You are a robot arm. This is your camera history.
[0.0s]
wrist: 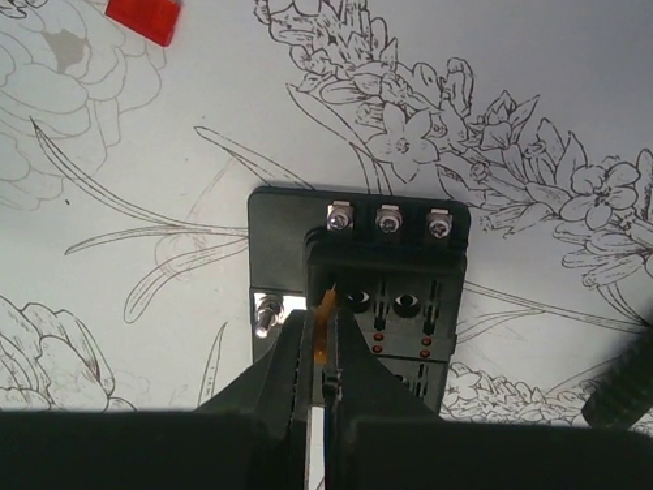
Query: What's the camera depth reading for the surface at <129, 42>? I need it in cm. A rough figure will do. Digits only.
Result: 15
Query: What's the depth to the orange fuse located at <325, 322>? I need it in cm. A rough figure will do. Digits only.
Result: 13
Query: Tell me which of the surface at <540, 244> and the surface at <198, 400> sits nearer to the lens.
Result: surface at <540, 244>
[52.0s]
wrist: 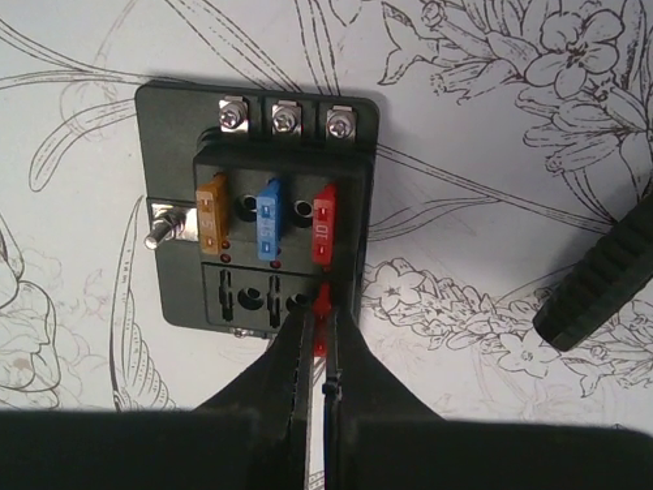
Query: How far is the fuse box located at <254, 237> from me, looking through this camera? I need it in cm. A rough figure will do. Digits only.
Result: 15
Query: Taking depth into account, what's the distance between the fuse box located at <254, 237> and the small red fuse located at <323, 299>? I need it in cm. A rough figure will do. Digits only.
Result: 3
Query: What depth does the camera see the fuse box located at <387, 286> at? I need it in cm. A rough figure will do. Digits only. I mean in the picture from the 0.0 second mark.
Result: 16
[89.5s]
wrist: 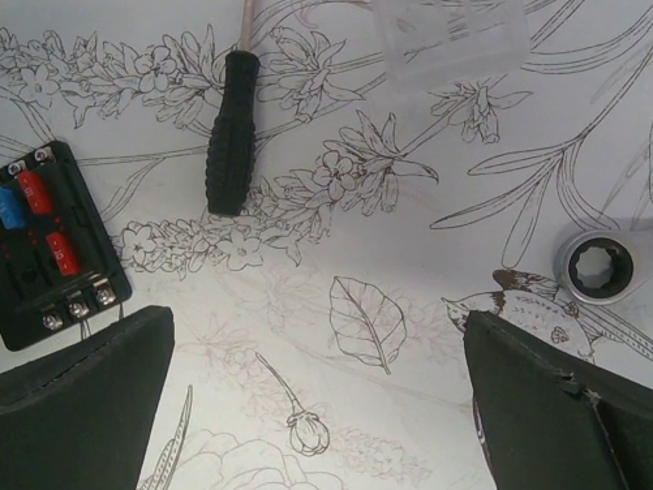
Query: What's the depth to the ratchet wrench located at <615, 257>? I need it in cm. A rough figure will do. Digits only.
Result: 22
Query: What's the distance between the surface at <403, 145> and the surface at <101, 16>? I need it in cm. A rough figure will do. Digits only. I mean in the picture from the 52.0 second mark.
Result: 9
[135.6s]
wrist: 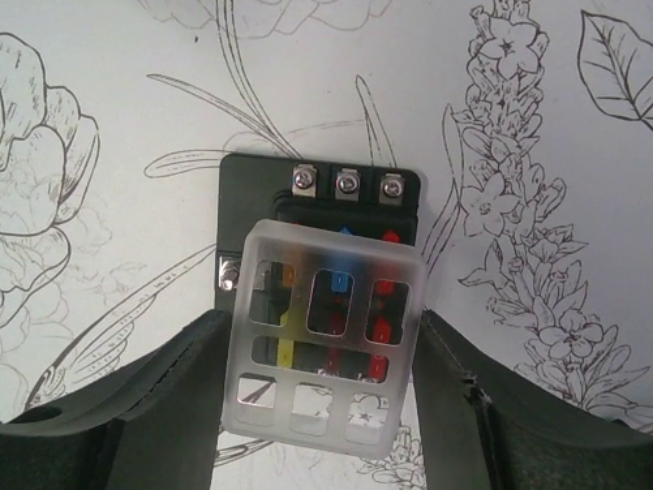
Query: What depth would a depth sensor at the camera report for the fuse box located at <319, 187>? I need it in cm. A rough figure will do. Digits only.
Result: 18
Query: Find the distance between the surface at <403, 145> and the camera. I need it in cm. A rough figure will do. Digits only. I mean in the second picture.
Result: 15
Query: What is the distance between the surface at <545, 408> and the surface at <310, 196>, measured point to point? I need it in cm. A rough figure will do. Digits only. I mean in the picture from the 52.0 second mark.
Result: 12
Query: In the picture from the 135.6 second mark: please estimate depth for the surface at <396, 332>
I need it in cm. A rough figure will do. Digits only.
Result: 15
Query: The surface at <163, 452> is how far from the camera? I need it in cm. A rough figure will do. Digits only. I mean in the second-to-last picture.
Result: 25
